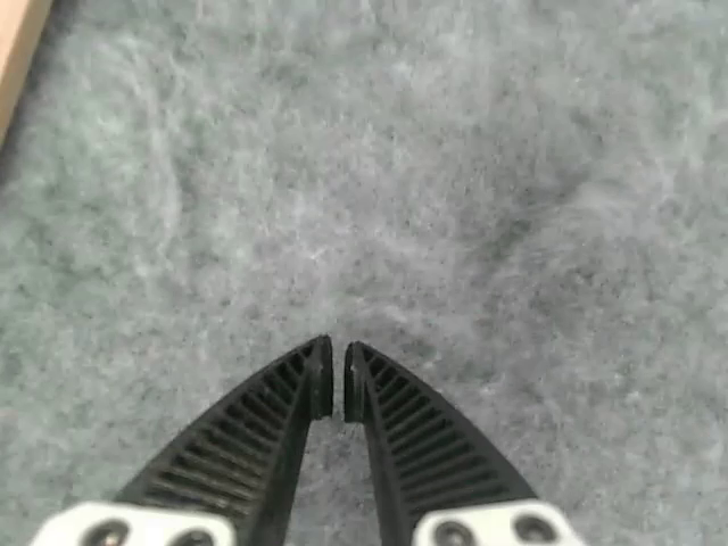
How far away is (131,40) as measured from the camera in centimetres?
12.6

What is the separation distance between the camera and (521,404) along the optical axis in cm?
14.8

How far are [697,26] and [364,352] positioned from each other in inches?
5.98

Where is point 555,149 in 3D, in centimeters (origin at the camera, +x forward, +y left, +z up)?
(15.3, -5.8, 3.5)

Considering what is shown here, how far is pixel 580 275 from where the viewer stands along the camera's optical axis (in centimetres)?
15.3

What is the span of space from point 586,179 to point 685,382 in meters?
0.07

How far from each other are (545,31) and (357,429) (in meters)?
0.13

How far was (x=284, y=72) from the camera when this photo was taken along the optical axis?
5.27 inches

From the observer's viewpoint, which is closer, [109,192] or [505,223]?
[109,192]

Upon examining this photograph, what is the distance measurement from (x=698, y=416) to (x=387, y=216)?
11.8 cm

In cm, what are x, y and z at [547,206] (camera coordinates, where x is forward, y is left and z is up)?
(15.0, -5.5, 1.8)

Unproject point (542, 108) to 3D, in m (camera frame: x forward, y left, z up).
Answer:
(0.152, -0.054, 0.046)

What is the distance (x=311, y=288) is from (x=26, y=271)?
2.60 inches

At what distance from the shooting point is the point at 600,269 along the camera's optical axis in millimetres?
155

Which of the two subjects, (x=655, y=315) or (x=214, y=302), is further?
(x=655, y=315)

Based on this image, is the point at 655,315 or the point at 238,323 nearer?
the point at 238,323

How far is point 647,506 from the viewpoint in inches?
6.16

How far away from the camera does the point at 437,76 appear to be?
0.476 ft

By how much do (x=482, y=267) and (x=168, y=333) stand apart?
8.5cm

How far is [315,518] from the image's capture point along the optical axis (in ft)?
0.43

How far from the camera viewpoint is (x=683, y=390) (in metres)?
0.16
